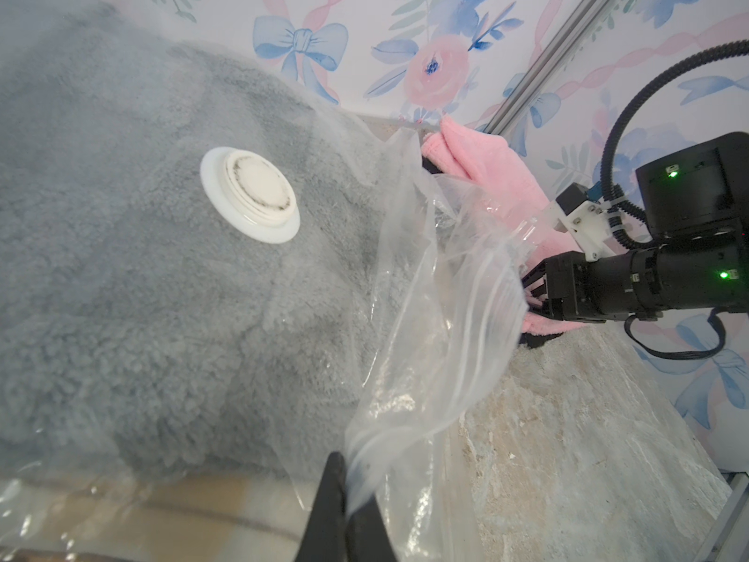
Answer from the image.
From the round white valve cap @ column 251, row 194 to the grey cloth @ column 116, row 336 it is 83 millimetres.
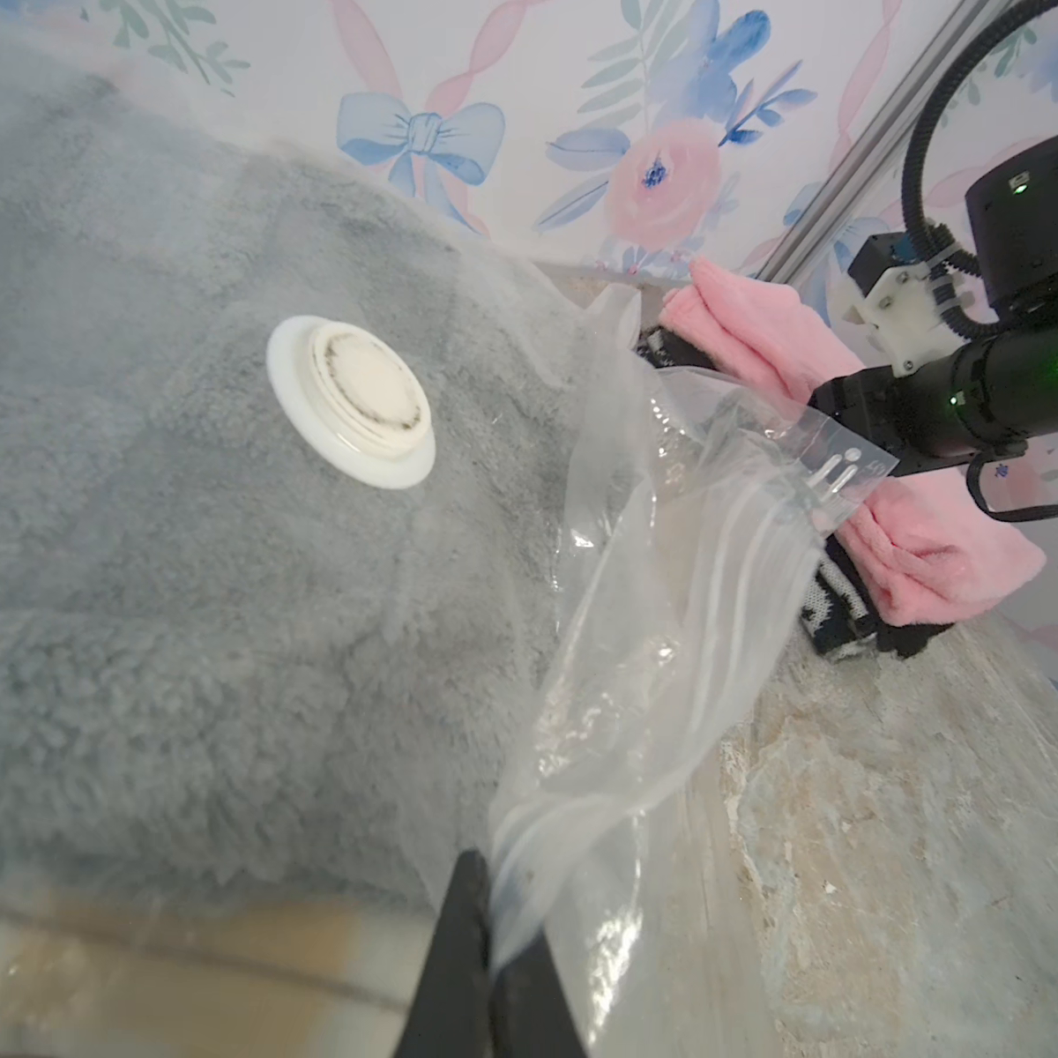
From the pink blanket @ column 940, row 560 to the grey cloth @ column 53, row 637 it is 490 millimetres.
